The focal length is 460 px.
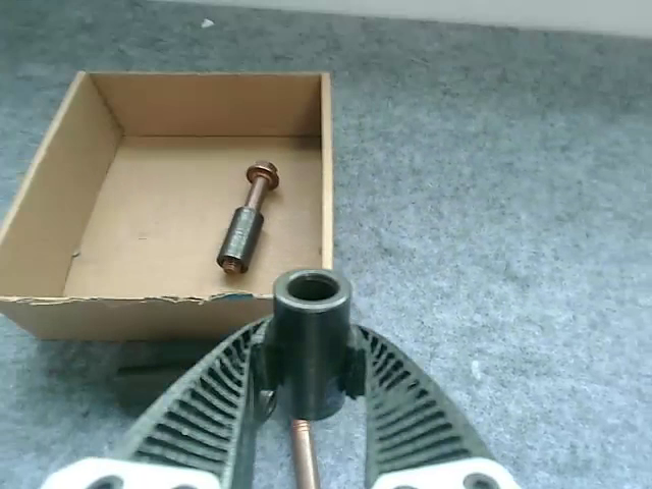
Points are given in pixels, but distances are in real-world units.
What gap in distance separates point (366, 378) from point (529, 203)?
0.739 feet

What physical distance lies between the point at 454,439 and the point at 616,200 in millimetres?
264

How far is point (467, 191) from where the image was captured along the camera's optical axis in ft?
0.96

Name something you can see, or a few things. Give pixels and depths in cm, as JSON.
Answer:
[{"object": "copper shaft", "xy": [302, 453], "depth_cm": 20.1}]

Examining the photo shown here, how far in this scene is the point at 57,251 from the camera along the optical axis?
0.806 feet

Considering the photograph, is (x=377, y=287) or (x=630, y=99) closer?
(x=377, y=287)

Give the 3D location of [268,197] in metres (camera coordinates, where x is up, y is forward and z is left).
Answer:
(0.030, 0.287, 0.044)

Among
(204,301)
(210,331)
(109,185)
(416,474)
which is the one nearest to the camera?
(416,474)

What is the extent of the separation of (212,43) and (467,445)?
37.8 cm

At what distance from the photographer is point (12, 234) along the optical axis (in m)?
0.21

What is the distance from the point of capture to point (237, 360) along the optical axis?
0.10m

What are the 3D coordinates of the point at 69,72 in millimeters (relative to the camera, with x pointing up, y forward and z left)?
(133, 356, 208)

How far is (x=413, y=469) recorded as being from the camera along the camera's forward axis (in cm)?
7.5

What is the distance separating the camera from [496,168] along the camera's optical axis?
30.2 cm

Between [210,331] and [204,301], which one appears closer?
[204,301]

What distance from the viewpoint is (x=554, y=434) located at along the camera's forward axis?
211 mm

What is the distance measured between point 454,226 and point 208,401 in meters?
0.21

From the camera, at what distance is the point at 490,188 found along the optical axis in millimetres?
293
